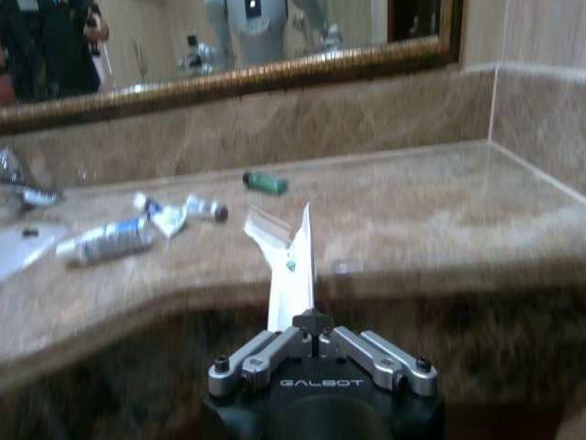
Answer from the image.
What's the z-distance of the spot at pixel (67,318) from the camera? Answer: 38.2 centimetres
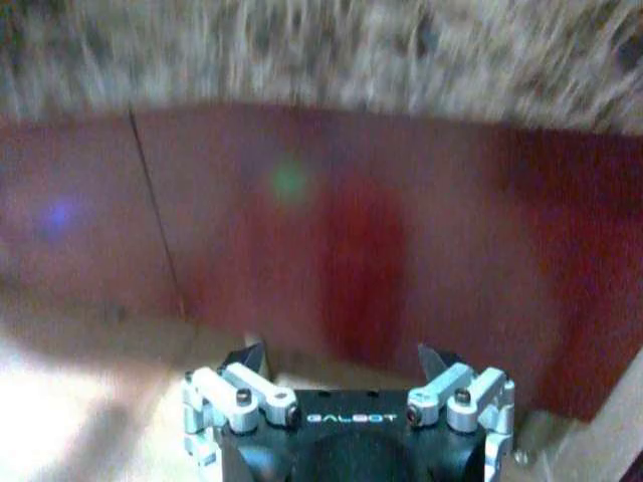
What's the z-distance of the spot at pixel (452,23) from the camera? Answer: 29.9 centimetres
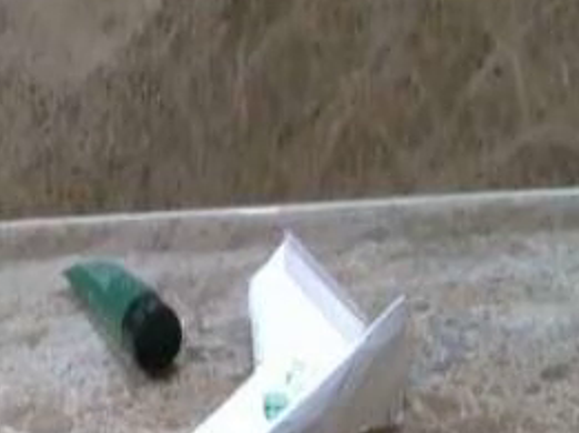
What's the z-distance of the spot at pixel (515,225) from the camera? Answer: 45.0 centimetres
